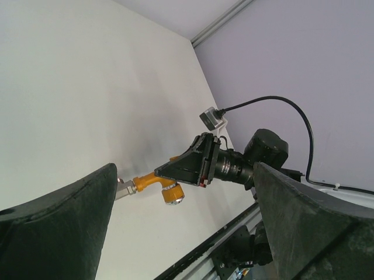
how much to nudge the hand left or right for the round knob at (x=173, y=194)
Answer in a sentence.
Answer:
The left/right gap between the gripper fingers and the round knob at (x=173, y=194) measures 2.4 centimetres to the left.
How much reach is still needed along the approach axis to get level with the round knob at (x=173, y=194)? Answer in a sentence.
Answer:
Moving straight along its axis, the tool tip reaches the level of the round knob at (x=173, y=194) after 10.5 centimetres.
